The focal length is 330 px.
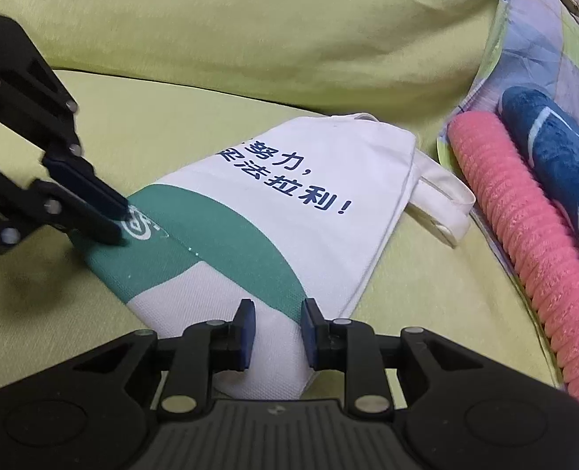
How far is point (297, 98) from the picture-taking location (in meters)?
0.526

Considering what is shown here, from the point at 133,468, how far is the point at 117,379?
0.027 metres

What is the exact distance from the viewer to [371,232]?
0.239 metres

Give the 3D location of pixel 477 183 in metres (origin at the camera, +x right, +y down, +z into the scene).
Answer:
(0.258, -0.070, 0.408)

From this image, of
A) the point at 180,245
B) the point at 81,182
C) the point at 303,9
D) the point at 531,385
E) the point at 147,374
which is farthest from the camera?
the point at 303,9

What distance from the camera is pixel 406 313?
0.229 metres

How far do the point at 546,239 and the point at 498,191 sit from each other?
0.331 ft

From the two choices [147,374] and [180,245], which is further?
[180,245]

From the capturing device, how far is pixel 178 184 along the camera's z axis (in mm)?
233

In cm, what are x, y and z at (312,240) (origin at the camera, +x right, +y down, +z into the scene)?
(1.5, 0.3, 21.8)

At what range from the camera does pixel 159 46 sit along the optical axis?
46.3cm

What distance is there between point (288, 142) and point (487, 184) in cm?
26.8

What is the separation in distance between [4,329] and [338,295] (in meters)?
0.188

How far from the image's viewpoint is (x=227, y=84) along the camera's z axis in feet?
1.659

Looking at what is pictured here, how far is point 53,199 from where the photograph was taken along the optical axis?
0.421ft

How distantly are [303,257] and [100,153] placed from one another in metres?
0.218

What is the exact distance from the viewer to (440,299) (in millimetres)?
256

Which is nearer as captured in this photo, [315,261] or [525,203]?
[315,261]

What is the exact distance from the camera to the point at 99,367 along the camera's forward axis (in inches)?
2.81

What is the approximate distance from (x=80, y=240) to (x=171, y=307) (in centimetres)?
7.3

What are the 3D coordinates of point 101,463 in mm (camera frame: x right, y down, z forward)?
(-29, 36, 37)

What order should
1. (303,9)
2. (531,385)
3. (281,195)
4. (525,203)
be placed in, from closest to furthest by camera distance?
1. (531,385)
2. (281,195)
3. (525,203)
4. (303,9)

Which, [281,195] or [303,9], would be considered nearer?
[281,195]
